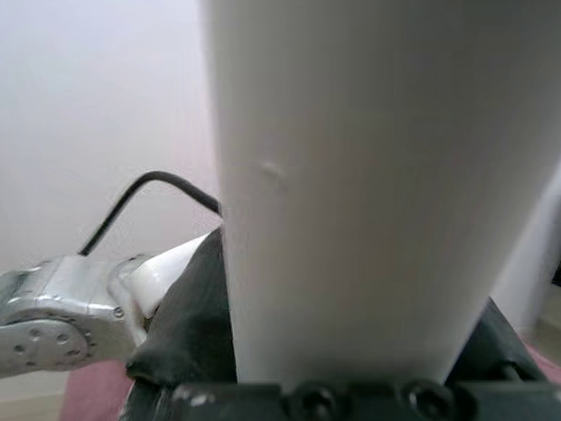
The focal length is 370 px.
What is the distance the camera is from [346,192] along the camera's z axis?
6.1 centimetres

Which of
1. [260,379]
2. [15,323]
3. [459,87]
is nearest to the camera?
[459,87]

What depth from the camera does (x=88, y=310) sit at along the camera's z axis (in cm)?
20.5

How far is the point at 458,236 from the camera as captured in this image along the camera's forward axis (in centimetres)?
6.1

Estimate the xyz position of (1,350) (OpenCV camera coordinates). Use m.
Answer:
(-0.158, 0.079, 0.207)

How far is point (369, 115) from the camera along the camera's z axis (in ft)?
0.18

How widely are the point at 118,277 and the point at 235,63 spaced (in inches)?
7.44

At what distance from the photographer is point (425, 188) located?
0.191 feet

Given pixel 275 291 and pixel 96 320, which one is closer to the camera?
pixel 275 291

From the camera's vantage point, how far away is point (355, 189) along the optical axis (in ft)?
0.20

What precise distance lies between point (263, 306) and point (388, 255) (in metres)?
0.03

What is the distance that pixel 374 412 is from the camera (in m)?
0.07

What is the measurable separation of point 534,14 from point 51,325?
0.793 feet

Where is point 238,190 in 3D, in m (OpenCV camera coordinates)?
(-0.008, -0.004, 0.067)

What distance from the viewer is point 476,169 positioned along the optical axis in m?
0.06

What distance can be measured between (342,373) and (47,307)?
0.19 metres

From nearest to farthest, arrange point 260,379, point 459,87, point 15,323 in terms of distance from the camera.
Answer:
point 459,87, point 260,379, point 15,323

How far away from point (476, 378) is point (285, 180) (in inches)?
1.88

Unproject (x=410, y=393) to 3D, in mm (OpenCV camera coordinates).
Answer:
(19, 27, 54)

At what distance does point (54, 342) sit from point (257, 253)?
199 mm

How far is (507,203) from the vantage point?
61 millimetres

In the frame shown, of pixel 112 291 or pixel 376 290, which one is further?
pixel 112 291
